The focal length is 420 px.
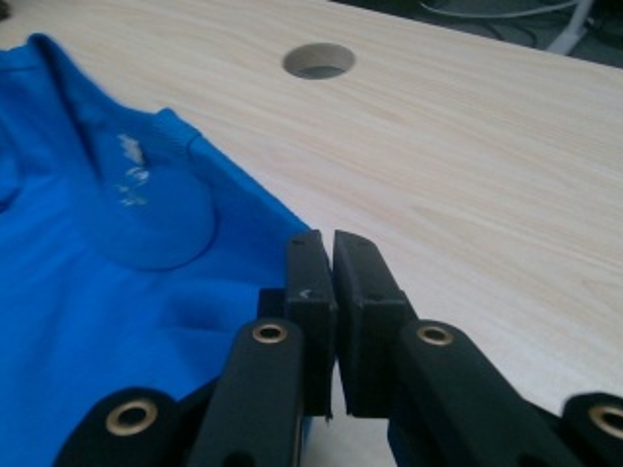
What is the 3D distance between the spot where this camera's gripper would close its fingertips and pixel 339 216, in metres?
0.087

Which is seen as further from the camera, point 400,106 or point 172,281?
point 400,106

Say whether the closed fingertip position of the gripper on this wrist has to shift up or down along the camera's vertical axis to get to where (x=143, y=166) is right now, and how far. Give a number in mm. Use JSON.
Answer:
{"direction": "up", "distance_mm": 38}

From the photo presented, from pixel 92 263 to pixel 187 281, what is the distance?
0.048 metres

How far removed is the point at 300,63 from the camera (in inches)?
11.90

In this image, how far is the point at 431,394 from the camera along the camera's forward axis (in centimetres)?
5.7

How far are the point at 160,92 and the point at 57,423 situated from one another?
8.44 inches

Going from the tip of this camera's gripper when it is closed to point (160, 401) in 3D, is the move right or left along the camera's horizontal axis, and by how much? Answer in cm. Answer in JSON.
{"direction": "left", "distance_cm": 2.2}

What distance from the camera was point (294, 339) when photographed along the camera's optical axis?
65 millimetres

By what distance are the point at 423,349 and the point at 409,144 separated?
180 mm

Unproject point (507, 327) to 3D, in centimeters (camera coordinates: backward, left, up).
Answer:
(-16.0, -7.1, -3.5)

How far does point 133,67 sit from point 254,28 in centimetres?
9.8

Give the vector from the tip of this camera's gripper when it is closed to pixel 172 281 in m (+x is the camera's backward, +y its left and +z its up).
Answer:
(-0.059, 0.059, -0.013)

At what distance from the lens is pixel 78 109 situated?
220mm

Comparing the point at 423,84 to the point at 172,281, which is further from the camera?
the point at 423,84

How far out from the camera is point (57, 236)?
0.192 meters

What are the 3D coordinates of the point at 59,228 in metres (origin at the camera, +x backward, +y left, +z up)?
(-0.195, 0.122, 0.002)

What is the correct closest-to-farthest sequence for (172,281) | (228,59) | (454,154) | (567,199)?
1. (172,281)
2. (567,199)
3. (454,154)
4. (228,59)

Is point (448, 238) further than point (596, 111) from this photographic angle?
No

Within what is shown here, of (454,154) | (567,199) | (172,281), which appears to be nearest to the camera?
(172,281)

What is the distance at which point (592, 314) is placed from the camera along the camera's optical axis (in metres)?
0.162

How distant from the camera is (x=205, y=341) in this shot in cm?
15.0

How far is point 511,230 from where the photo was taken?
0.621 feet

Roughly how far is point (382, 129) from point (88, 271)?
0.549 feet

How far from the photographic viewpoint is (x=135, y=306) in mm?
167

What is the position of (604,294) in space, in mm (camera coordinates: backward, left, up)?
(-168, -111, -23)

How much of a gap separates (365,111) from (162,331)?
168mm
